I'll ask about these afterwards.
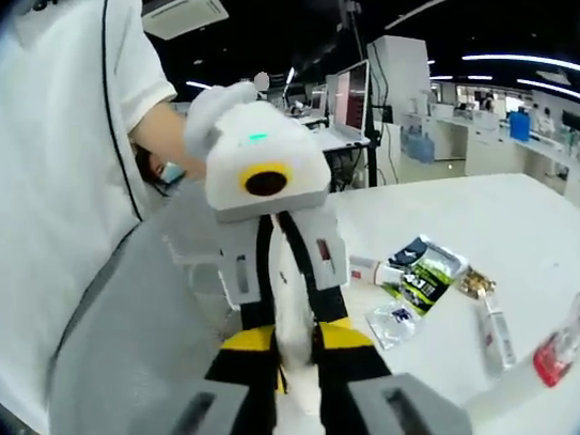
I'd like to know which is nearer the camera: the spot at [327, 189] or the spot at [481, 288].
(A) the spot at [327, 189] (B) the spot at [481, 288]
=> A
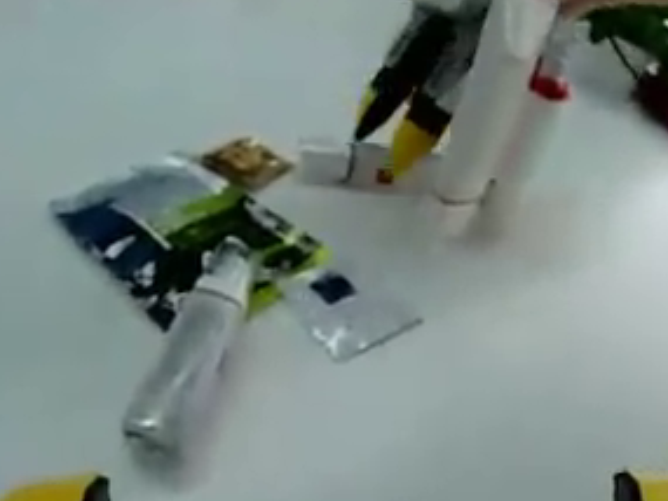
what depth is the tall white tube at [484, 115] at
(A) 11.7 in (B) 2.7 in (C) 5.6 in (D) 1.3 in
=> A
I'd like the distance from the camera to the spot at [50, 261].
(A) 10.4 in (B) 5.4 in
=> A
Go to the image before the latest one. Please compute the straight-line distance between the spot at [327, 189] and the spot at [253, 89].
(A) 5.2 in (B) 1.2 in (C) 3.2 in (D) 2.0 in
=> C
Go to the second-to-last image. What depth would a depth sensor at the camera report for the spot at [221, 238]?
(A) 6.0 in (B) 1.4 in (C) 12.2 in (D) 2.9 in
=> A
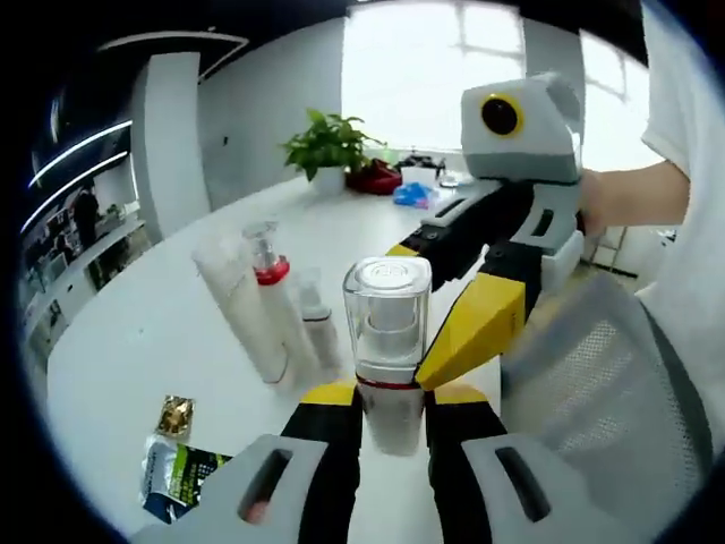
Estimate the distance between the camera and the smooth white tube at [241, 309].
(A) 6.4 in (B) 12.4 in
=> A
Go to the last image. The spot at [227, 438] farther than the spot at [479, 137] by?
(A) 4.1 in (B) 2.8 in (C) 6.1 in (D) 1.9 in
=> D
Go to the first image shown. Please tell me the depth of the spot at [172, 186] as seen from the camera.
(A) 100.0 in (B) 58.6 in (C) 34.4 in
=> C
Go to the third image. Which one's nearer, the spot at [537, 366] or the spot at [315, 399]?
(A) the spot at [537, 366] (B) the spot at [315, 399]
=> B
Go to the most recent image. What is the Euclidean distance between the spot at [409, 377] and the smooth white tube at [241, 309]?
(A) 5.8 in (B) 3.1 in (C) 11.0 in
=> A
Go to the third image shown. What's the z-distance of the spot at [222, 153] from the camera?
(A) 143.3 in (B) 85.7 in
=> B
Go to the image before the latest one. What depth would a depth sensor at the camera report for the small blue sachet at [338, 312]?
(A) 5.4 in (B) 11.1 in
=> B
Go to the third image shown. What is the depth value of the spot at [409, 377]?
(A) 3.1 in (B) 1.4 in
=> A
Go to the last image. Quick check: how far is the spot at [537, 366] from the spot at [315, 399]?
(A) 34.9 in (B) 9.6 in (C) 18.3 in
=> B
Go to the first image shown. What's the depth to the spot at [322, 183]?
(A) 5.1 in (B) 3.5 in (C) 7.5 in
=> A
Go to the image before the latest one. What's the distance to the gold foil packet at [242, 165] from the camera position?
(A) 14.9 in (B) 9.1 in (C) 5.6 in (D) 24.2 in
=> A
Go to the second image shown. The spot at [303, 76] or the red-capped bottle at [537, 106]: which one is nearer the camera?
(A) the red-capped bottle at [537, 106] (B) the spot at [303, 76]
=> A
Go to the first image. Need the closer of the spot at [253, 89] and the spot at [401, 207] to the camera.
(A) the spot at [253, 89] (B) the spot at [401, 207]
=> A
